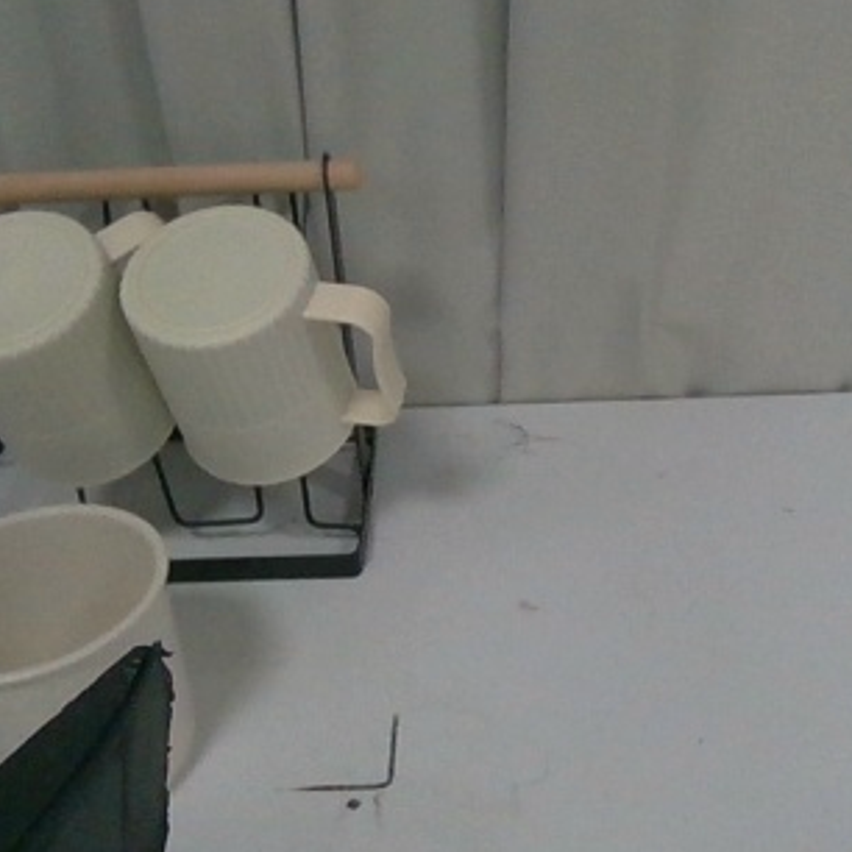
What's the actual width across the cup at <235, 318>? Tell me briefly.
Maybe 3.5 in.

